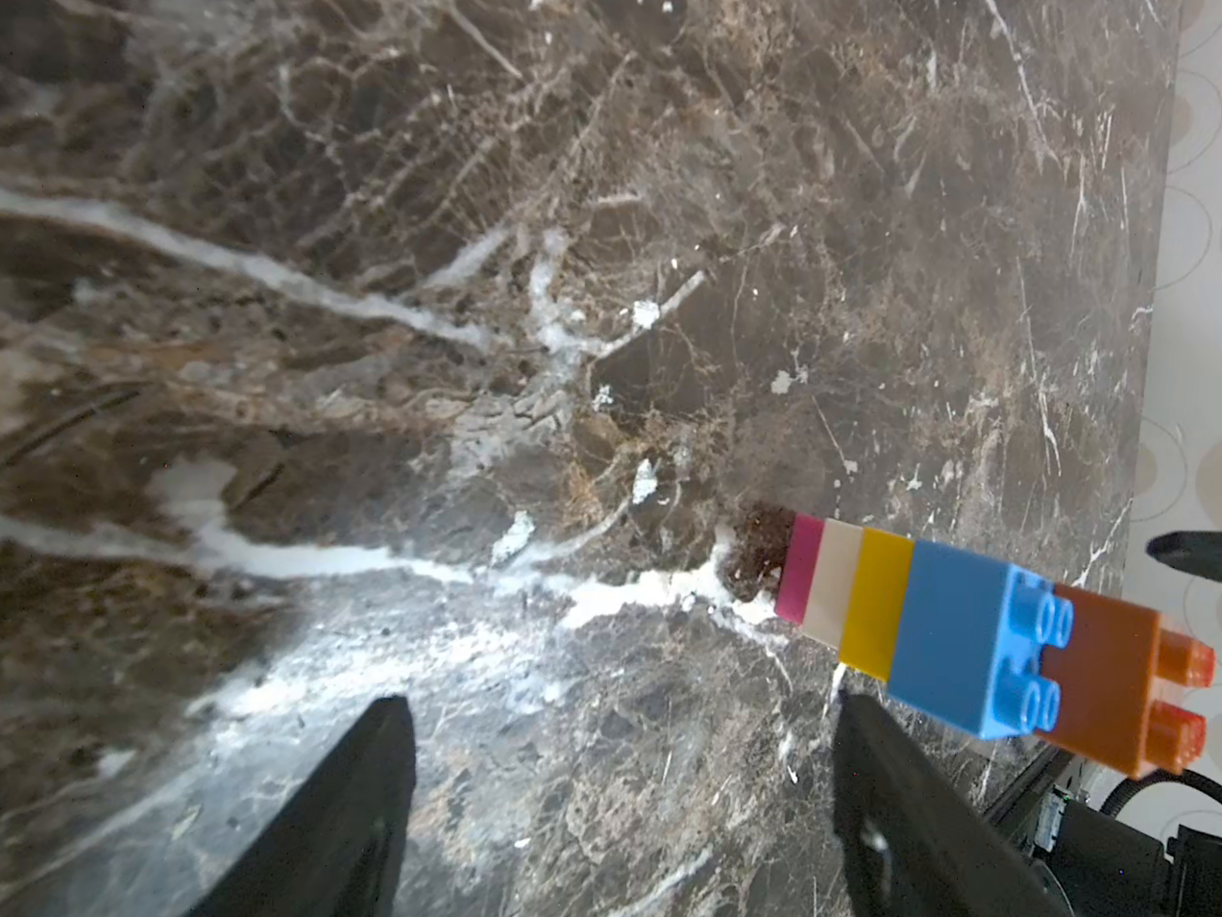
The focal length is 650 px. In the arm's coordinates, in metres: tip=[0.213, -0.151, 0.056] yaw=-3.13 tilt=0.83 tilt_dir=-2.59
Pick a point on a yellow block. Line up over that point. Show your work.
Yellow block: at (875, 598)
Spot straight below the gripper: (457, 623)
Offset right in the image ≈ 0.083 m
Offset up in the image ≈ -0.005 m, after correcting for the viewing angle (in raw pixels, the point is above the landing spot)
Image right, in the arm's axes = (cos(yaw), sin(yaw)) = (cos(-3.13), sin(-3.13)) = (-1.000, -0.012)
Image up, in the arm's axes = (-sin(yaw), cos(yaw)) = (0.012, -1.000)
Move = offset right · image right + offset up · image up = 0.083 · (-1.000, -0.012) + (-0.005) · (0.012, -1.000) = (-0.083, 0.004) m
Target = tip + move = (0.213, -0.151) + (-0.083, 0.004) = (0.130, -0.147) m
Distance to move = √((-0.083)² + 0.004²) = 0.083 m
Already lined up (within 0.02 m)? 0.083 ≥ 0.02, so no
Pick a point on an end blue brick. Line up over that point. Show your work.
End blue brick: at (985, 614)
Spot straight below the gripper: (457, 623)
Offset right in the image ≈ 0.075 m
Offset up in the image ≈ 0.002 m
Image right, in the arm's axes = (cos(yaw), sin(yaw)) = (cos(-3.13), sin(-3.13)) = (-1.000, -0.012)
Image up, in the arm's axes = (-sin(yaw), cos(yaw)) = (0.012, -1.000)
Move = offset right · image right + offset up · image up = 0.075 · (-1.000, -0.012) + 0.002 · (0.012, -1.000) = (-0.075, -0.003) m
Target = tip + move = (0.213, -0.151) + (-0.075, -0.003) = (0.138, -0.154) m
Distance to move = √((-0.075)² + (-0.003)²) = 0.075 m
Already lined up (within 0.02 m)? 0.075 ≥ 0.02, so no
